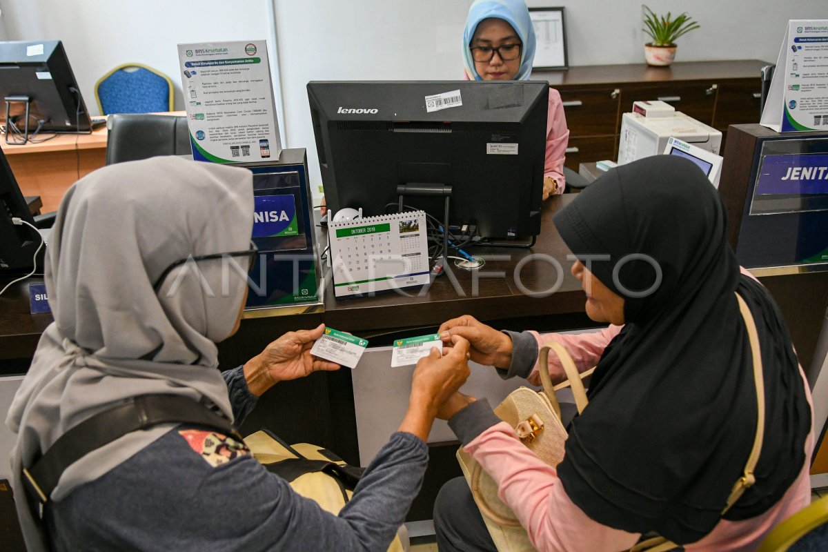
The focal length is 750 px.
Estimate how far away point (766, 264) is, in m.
1.535
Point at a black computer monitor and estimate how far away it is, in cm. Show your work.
Position in the image: (436, 149)
Edges: (314, 131), (542, 164)
Apparent span = sqrt((542 - 314)**2 + (164 - 131)**2) = 230 px
Actual span ~ 45.2 cm
Depth = focal length * actual span / apparent span = 750 * 45.2 / 230 = 147.4 cm
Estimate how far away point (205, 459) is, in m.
0.932
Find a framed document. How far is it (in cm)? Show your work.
Position in the image: (549, 38)
Edges: (546, 7), (552, 67)
Apparent span = sqrt((552 - 546)**2 + (67 - 7)**2) = 60 px
Actual span ~ 26.9 cm
Depth = focal length * actual span / apparent span = 750 * 26.9 / 60 = 336.2 cm
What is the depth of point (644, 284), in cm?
104.8
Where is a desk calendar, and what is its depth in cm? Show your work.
Position in the image: (378, 253)
Edges: (331, 265), (427, 243)
Apparent span = sqrt((427 - 331)**2 + (265 - 243)**2) = 98 px
Actual span ~ 18.0 cm
Depth = focal length * actual span / apparent span = 750 * 18.0 / 98 = 137.8 cm
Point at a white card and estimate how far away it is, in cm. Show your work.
Position in the image: (339, 348)
Edges: (313, 344), (364, 351)
Apparent span = sqrt((364 - 313)**2 + (351 - 344)**2) = 51 px
Actual span ~ 9.5 cm
Depth = focal length * actual span / apparent span = 750 * 9.5 / 51 = 139.7 cm
